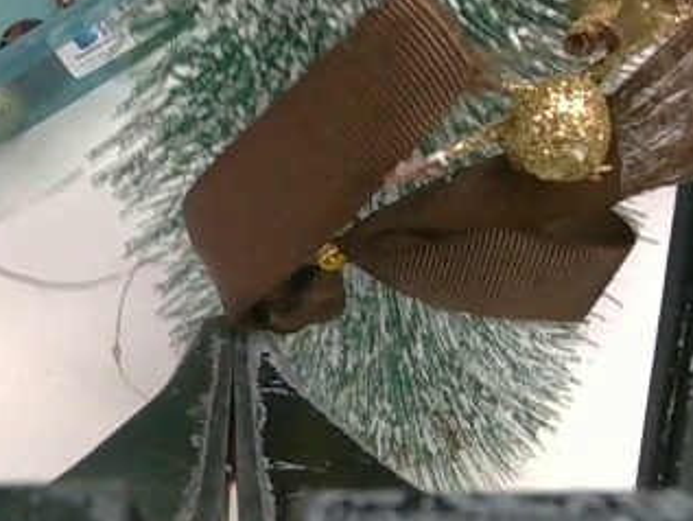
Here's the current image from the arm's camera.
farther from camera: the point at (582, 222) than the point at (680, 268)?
no

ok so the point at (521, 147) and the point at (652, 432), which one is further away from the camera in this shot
Given the point at (521, 147) and the point at (652, 432), the farther one from the lens is the point at (652, 432).

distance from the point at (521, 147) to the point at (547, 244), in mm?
The point at (521, 147) and the point at (547, 244) sit about 19 mm from each other.

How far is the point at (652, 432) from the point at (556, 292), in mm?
The vector from the point at (652, 432) to the point at (556, 292) has a length of 251 mm.

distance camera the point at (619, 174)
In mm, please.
From the viewpoint of this photo, the point at (619, 174) is 135 mm away.

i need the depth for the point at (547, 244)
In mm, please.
In camera coordinates, the point at (547, 244) has a depth of 140 mm.

